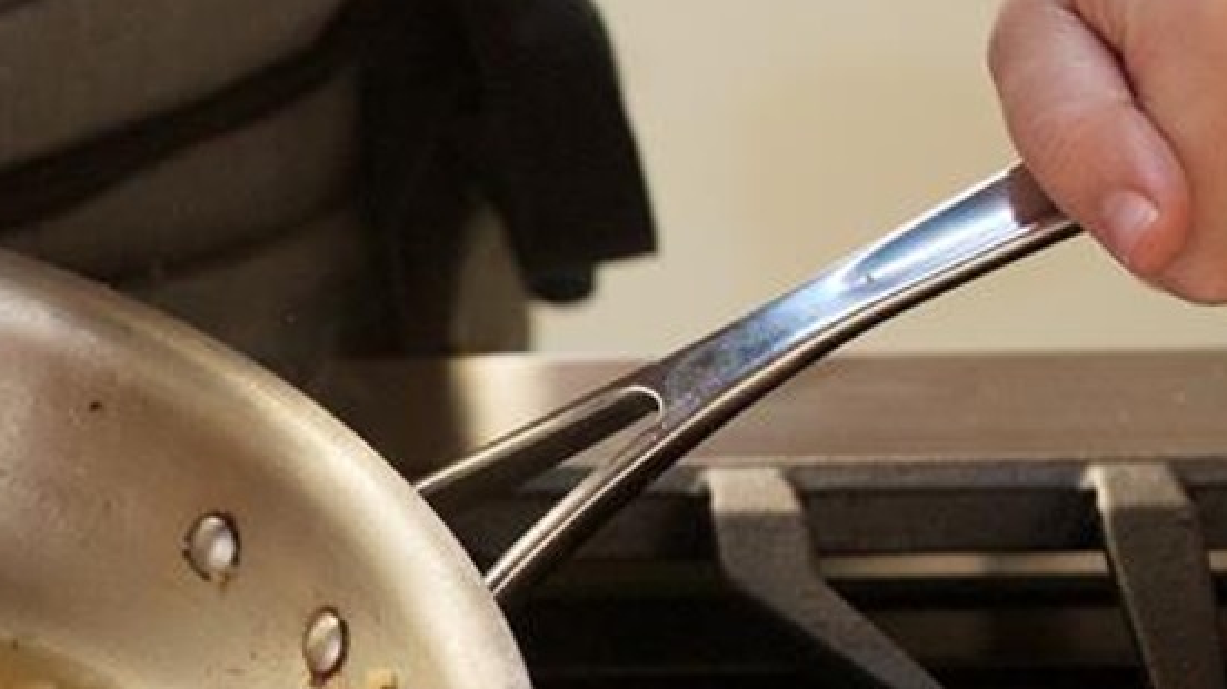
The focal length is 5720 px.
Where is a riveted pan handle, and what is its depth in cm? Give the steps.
Position in the image: (741, 370)
Edges: (434, 507), (1041, 194)
Size in pixels = √((1041 − 434)² + (507 − 194)²) = 683 px
Actual size ≈ 10.4 cm
Distance = focal length × actual size / size in pixels = 5720 × 10.4 / 683 = 87.1 cm
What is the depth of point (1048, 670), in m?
0.91
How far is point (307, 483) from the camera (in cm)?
88.2
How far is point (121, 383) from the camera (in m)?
0.91
